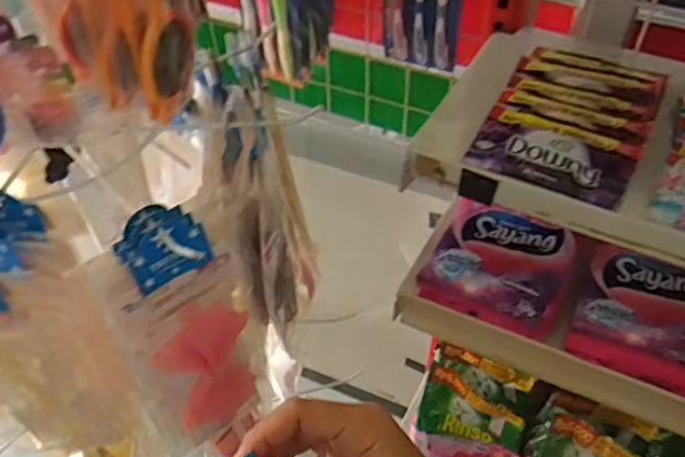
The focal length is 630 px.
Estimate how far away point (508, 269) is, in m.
0.565
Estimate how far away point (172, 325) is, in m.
0.421
